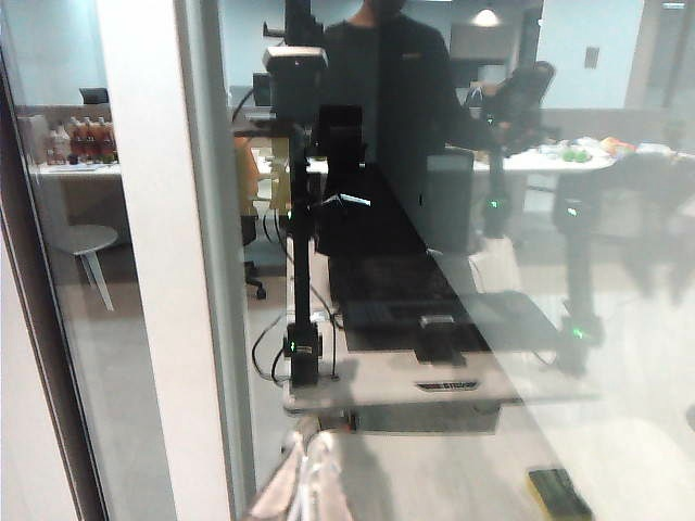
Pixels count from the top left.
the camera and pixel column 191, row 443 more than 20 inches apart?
No
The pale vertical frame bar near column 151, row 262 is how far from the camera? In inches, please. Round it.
11 inches
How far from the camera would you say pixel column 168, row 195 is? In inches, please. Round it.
10 inches
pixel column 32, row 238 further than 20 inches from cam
No
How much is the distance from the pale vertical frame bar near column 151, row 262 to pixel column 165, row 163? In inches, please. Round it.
2 inches
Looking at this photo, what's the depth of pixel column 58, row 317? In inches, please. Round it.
14 inches
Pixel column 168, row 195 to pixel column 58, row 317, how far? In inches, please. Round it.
6 inches
